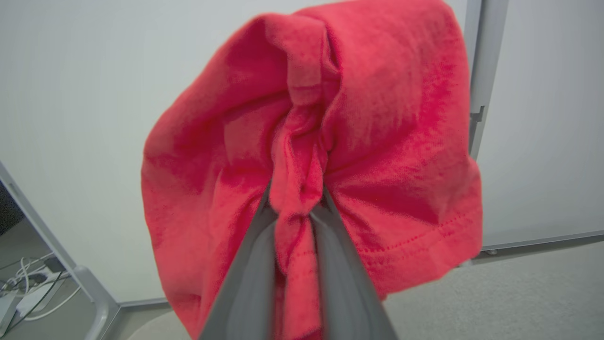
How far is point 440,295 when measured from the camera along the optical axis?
0.947 ft

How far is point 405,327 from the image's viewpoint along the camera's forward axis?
0.852ft

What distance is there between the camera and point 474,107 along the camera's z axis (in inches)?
18.93

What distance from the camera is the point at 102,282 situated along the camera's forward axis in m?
0.654

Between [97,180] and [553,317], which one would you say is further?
[97,180]

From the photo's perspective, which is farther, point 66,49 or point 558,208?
point 558,208

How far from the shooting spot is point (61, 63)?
1.304 feet

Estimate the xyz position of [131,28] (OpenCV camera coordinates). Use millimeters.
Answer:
(-293, -231, 383)

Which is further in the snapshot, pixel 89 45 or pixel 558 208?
pixel 558 208

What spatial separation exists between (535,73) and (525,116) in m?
0.090

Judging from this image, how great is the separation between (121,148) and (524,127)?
88.2 cm

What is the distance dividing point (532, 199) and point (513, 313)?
509mm

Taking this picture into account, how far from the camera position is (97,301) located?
64.1 cm

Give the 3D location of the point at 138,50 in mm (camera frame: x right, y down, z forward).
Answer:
(-292, -200, 399)

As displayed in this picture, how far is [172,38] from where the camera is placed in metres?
0.394

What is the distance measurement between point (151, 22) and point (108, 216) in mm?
465

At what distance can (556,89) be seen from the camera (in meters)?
0.460

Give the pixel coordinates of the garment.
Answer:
(377, 141)
